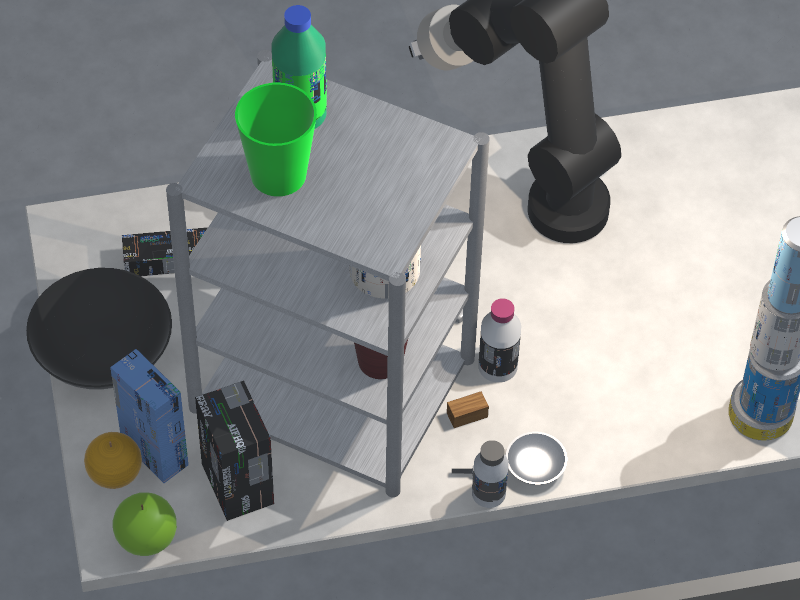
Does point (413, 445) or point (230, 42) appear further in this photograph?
point (230, 42)

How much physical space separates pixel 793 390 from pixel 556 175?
433mm

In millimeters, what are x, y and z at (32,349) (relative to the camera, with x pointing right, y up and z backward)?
(-477, -64, -3207)

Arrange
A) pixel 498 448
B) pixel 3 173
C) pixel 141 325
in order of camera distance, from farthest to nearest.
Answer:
pixel 3 173 > pixel 141 325 > pixel 498 448

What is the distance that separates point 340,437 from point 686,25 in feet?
5.995

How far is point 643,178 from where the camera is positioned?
345.2 centimetres

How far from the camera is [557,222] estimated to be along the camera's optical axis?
3.362m

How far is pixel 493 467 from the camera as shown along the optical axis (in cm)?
307.5

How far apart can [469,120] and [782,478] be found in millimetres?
929

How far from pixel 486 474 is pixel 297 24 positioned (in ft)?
2.144

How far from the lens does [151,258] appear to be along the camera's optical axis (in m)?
3.316

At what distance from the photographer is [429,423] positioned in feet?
10.518

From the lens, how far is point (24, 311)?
434.7 cm

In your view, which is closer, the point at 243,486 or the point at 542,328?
the point at 243,486

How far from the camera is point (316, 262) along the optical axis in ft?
9.755

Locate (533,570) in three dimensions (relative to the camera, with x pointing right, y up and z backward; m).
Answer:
(0.220, -0.445, -4.063)

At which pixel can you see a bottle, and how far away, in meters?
(301, 57), 2.792 meters

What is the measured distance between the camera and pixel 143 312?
3284mm
